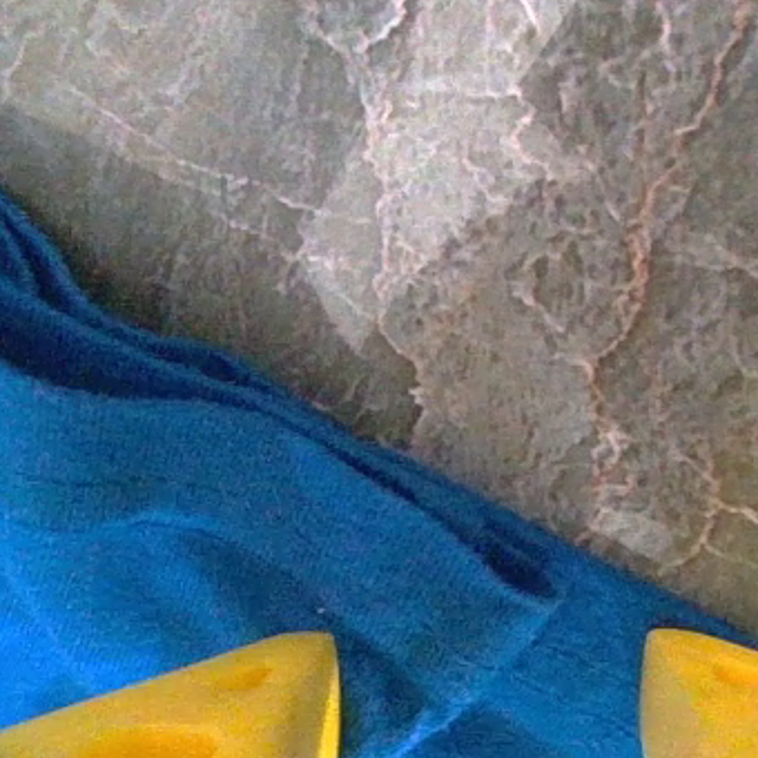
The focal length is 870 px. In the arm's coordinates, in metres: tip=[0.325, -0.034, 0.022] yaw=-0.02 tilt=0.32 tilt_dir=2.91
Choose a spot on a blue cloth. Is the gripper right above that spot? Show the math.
Blue cloth: at (39, 504)
Going straight down, the gripper lands at: (489, 670)
Offset right in the picture ≈ -0.047 m
Offset up in the picture ≈ 0.017 m
Picture right, in the arm's axes = (cos(yaw), sin(yaw)) = (cos(-0.02), sin(-0.02)) = (1.000, -0.020)
Picture up, in the arm's axes = (-sin(yaw), cos(yaw)) = (0.020, 1.000)
Move = offset right × picture right + offset up × picture up = -0.047 × (1.000, -0.020) + 0.017 × (0.020, 1.000) = (-0.047, 0.018) m
Goal = tip + move = (0.325, -0.034) + (-0.047, 0.018) = (0.278, -0.016) m
Distance to move = √((-0.047)² + 0.018²) = 0.050 m
Lined up (within 0.02 m)? 0.050 ≥ 0.02, so no
